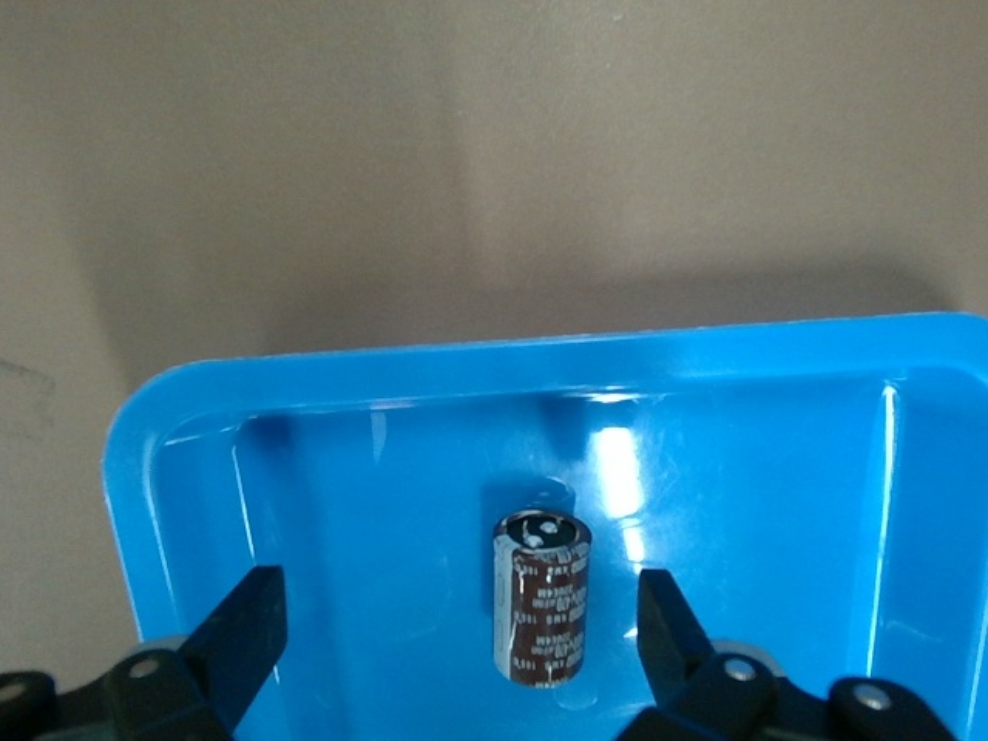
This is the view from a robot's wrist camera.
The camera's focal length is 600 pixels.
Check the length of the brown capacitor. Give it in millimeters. About 53 mm.
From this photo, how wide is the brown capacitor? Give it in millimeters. Roughly 27 mm.
